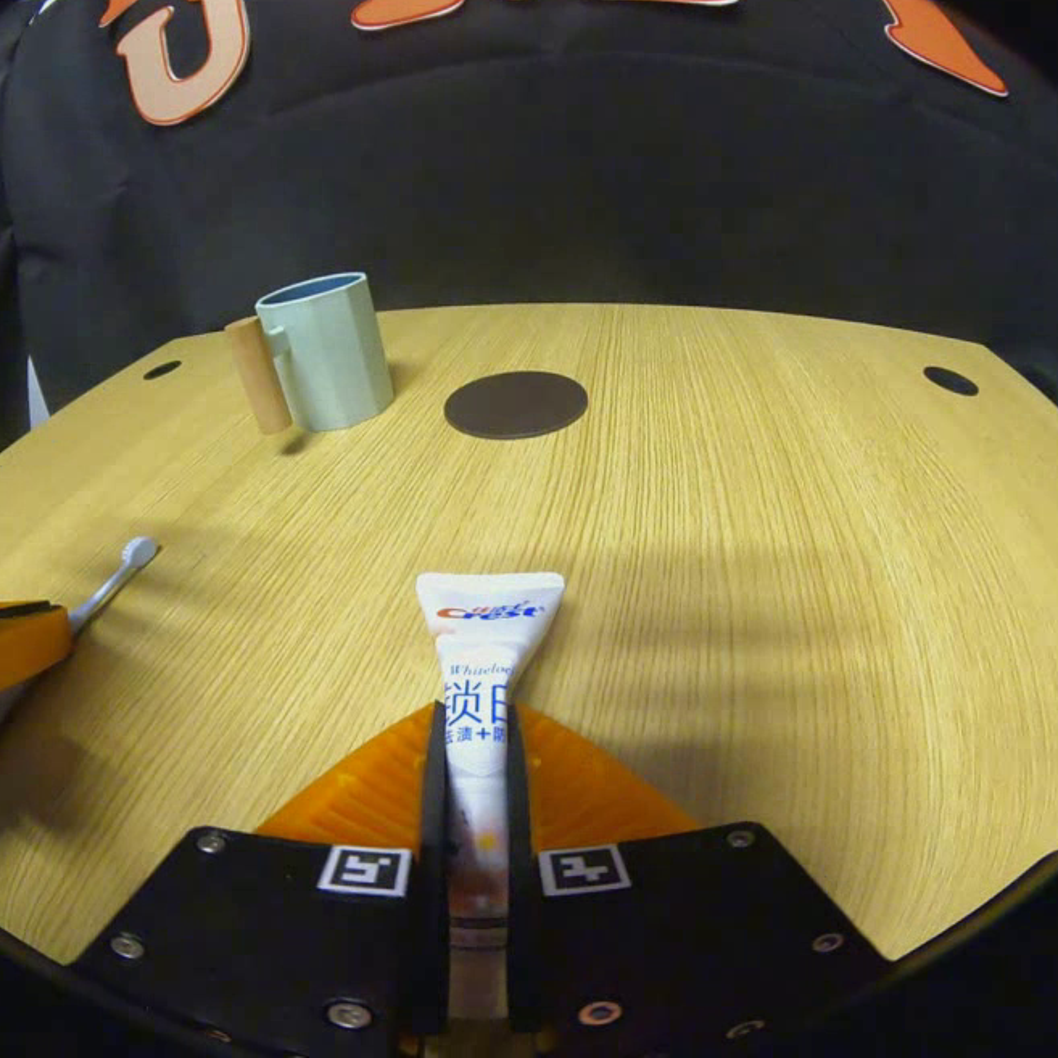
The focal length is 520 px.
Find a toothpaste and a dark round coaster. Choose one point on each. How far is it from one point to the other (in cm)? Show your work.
Toothpaste: pixel (485, 672), depth ≈ 14.4 cm
Dark round coaster: pixel (516, 405), depth ≈ 31.6 cm
Gap in the image plane ≈ 12.4 cm
Depth gap = 31.6 - 14.4 = 17.2 cm
Total distance = sqrt(gap in the image plane^2 + depth gap^2) = sqrt(12.4^2 + 17.2^2) = 21.2 cm
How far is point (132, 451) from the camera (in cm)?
36.5
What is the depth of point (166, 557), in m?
0.242
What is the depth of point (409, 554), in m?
0.220
